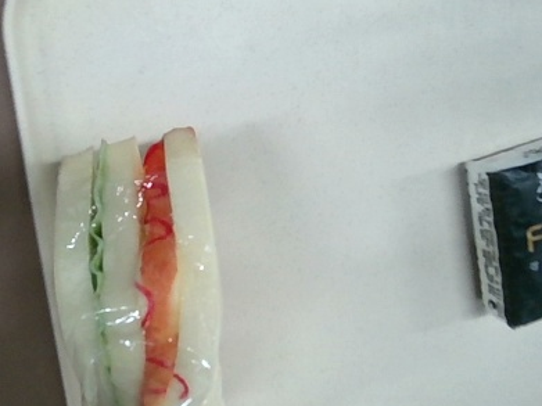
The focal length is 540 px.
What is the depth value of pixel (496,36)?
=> 9.7 in
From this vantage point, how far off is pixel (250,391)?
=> 9.9 in
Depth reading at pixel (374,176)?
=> 9.6 in
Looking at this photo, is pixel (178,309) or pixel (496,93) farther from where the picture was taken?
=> Pixel (496,93)
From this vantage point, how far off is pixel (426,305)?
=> 10.4 in
